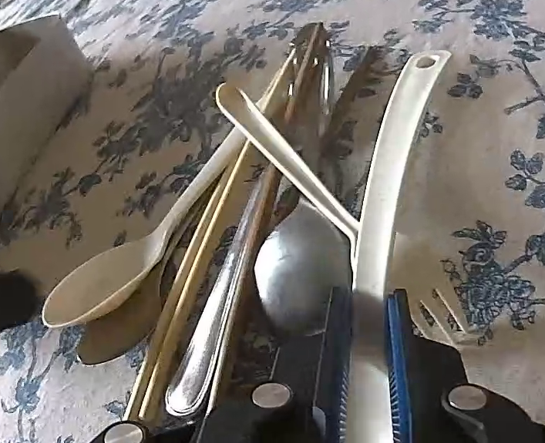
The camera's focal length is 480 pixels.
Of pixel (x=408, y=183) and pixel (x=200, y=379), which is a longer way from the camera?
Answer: pixel (x=408, y=183)
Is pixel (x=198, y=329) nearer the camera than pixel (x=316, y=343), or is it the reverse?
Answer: pixel (x=316, y=343)
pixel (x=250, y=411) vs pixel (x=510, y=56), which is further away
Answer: pixel (x=510, y=56)
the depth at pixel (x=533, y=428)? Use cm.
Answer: around 6.5 cm
